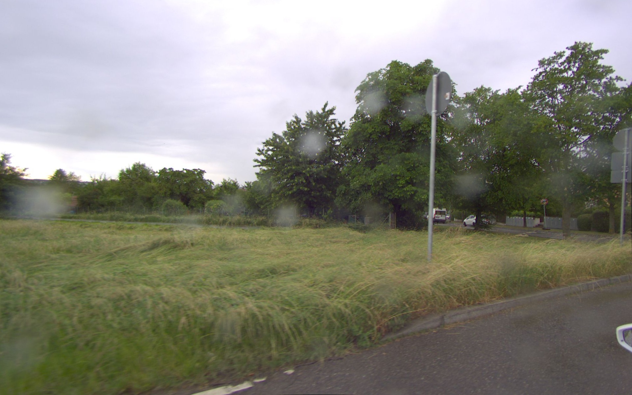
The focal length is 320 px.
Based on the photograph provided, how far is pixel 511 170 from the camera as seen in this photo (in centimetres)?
2237

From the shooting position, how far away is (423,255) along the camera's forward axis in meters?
5.52

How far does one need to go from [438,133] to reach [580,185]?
7735 millimetres

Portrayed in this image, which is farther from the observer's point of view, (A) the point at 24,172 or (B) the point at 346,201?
(A) the point at 24,172

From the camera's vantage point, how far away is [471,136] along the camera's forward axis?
24208 mm

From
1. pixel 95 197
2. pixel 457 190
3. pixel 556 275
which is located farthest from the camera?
pixel 95 197

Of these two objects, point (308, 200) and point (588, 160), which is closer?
point (588, 160)

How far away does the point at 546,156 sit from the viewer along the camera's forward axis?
1801 centimetres

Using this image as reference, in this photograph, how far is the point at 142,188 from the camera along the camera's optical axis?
4353cm

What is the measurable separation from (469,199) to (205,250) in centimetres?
2150

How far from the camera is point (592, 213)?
3136 cm

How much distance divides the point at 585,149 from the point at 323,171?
15013 mm

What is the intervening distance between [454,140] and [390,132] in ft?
27.1

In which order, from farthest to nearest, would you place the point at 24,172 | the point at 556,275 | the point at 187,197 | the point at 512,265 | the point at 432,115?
1. the point at 187,197
2. the point at 24,172
3. the point at 556,275
4. the point at 512,265
5. the point at 432,115

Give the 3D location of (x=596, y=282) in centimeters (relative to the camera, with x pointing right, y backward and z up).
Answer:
(533, -622, -152)

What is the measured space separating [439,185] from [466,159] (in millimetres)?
7742

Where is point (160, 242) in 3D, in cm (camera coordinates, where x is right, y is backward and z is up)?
(-422, -869, -110)

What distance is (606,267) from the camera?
6.92m

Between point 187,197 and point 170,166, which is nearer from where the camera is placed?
point 170,166

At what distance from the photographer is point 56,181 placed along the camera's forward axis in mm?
51821

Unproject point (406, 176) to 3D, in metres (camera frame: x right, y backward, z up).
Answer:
(5.05, -18.63, 1.30)

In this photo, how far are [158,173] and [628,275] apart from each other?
4808 centimetres

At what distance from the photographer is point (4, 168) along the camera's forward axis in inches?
1234
